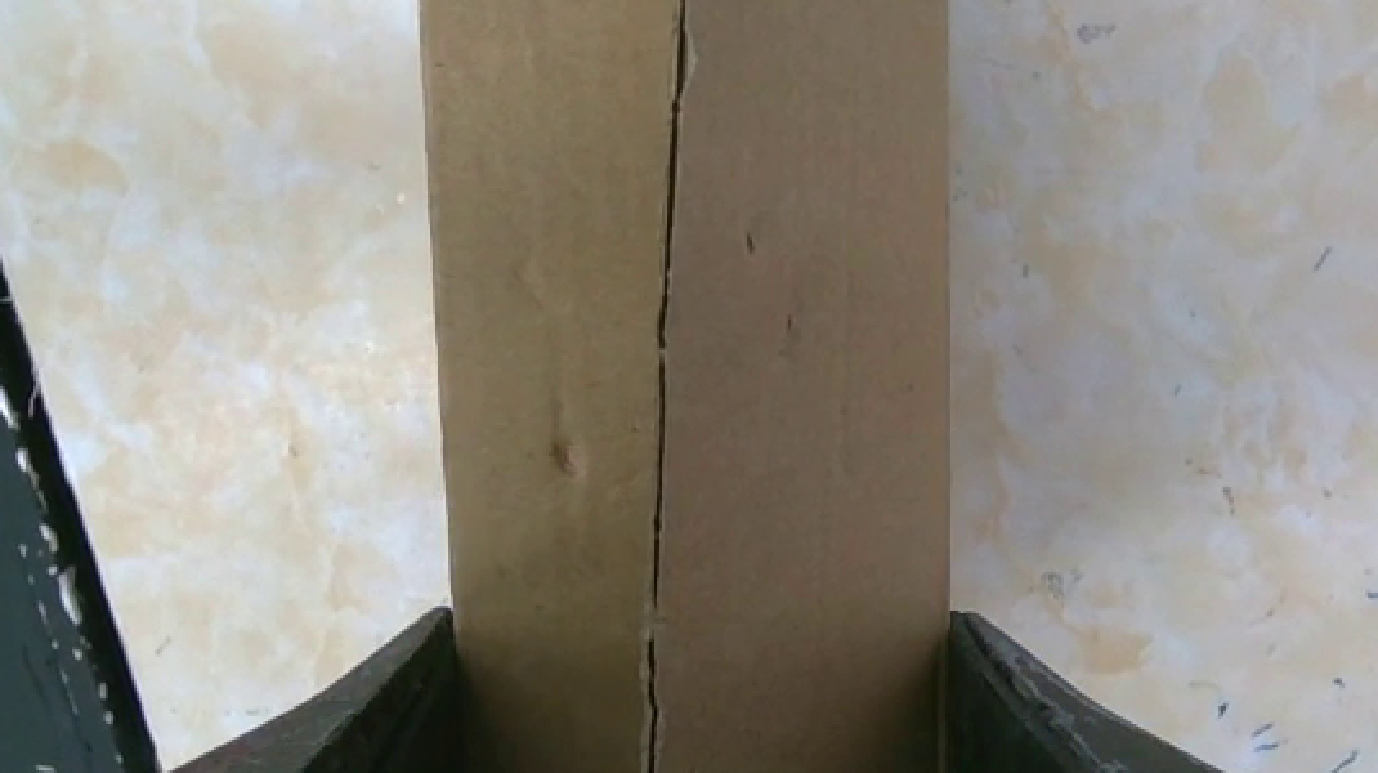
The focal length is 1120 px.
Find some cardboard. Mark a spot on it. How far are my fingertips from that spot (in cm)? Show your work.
Where the fingertips would meet: at (715, 635), depth ≈ 14.9 cm
Cardboard: at (686, 11), depth ≈ 11.4 cm
Ahead = object depth − fingertip depth = 11.4 − 14.9 = -3.5 cm
Right of the fingertips ≈ -0.2 cm
Down from the fingertips ≈ -6.8 cm
Straight-line distance = √(ahead² + right² + down²) = √((-3.5)² + (-0.2)² + (-6.8)²) = 7.7 cm
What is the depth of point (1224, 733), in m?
0.327
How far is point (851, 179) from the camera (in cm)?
12.8
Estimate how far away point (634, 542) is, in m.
0.116
